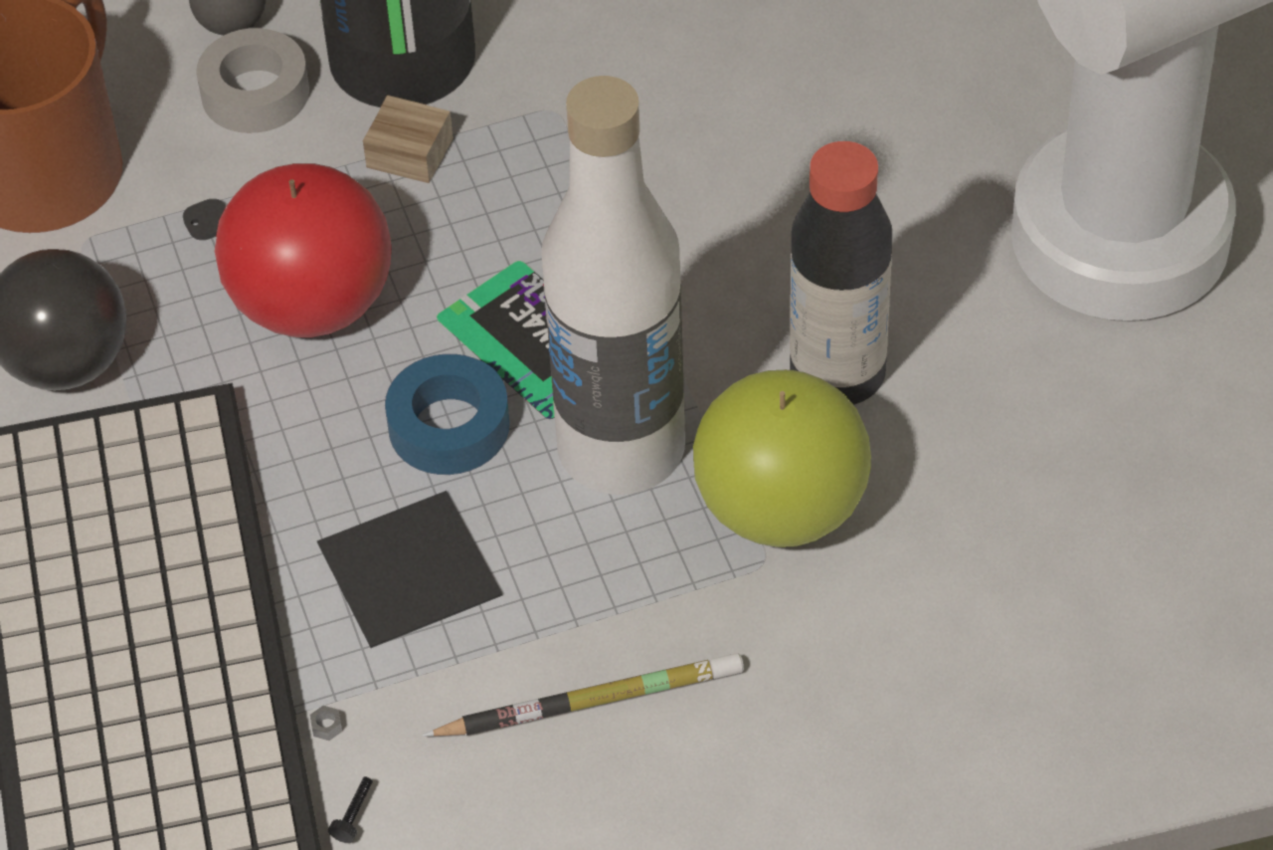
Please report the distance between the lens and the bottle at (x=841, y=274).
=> 1.47 meters
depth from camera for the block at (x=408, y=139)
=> 1.63 meters
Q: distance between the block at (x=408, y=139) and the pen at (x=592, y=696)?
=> 0.33 meters
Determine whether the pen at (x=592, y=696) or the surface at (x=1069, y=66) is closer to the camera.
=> the pen at (x=592, y=696)
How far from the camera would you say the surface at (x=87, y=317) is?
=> 1.52 meters
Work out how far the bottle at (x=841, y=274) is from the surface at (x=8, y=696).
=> 0.41 meters
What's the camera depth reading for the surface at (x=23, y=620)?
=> 1.46 meters
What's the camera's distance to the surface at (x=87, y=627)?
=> 1.46 meters
